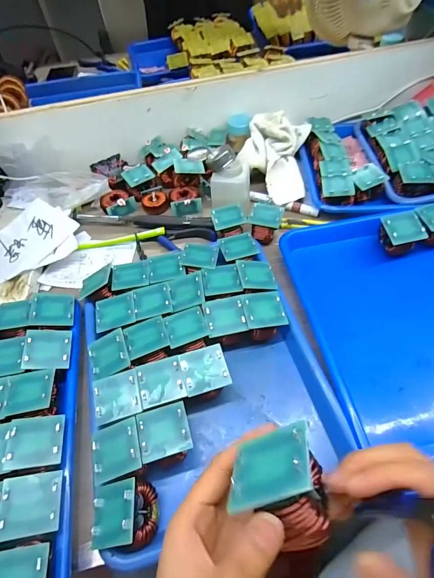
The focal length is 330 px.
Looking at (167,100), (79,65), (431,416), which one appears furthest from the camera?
(79,65)

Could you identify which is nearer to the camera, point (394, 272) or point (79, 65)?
point (394, 272)

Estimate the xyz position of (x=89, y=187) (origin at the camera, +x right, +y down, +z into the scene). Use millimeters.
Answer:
(-209, -167, 545)

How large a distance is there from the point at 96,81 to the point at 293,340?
0.847 metres

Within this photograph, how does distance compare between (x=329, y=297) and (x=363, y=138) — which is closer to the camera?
(x=329, y=297)

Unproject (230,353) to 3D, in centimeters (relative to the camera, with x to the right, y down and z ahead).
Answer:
(1.6, 7.7, 39.5)

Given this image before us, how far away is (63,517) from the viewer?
292 mm

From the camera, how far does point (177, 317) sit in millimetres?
389

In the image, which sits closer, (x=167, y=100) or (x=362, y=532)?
(x=362, y=532)

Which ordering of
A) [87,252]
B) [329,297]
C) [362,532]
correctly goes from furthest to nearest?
[87,252] > [329,297] > [362,532]

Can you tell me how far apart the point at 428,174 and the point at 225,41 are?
2.285 feet

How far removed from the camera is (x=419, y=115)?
0.599m

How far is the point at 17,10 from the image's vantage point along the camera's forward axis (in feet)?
5.456

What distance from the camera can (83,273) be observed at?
0.502 m

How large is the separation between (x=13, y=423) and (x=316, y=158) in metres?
0.584

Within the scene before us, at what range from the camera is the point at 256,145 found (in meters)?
0.566

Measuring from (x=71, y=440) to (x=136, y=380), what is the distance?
87 millimetres

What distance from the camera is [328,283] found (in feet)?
1.529

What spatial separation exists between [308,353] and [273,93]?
0.523m

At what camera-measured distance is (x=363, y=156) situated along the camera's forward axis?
0.613m

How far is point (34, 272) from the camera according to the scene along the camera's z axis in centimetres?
47.9

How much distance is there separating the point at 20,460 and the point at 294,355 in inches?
11.54

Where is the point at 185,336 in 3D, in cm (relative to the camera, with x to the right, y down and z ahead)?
(-3.5, 5.3, 36.6)
